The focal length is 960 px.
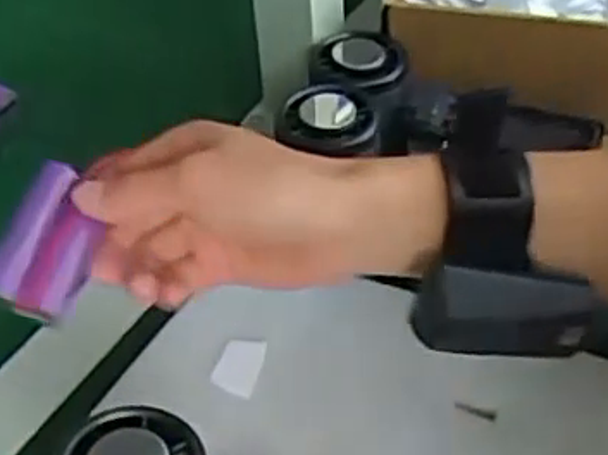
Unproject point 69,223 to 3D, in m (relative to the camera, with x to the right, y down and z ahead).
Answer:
(-0.100, -0.002, 0.407)

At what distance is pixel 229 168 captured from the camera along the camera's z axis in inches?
14.82

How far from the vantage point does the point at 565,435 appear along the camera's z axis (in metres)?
0.406

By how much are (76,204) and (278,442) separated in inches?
5.23

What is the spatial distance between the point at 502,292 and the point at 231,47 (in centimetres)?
50.4

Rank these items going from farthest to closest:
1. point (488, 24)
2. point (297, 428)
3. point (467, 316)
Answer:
point (488, 24)
point (297, 428)
point (467, 316)

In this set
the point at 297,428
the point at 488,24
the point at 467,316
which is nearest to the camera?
the point at 467,316

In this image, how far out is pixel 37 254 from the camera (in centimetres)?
40.4

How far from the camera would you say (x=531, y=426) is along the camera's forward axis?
410mm

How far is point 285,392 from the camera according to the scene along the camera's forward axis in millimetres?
426

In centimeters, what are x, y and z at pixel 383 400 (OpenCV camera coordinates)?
(3.5, 7.6, 42.5)

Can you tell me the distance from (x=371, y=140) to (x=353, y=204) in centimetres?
12.1

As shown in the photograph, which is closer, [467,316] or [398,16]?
[467,316]

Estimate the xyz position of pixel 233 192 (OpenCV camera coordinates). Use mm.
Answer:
(-28, -14, 377)

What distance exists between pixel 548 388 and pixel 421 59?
0.678 feet

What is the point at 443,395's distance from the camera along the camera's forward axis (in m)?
0.424

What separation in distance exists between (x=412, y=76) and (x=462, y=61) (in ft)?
0.096

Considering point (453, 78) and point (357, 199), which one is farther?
point (453, 78)

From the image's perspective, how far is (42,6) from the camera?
838mm

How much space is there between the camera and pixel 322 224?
1.259ft

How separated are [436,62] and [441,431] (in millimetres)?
220

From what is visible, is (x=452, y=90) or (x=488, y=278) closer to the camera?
(x=488, y=278)

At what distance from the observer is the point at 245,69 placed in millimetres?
845
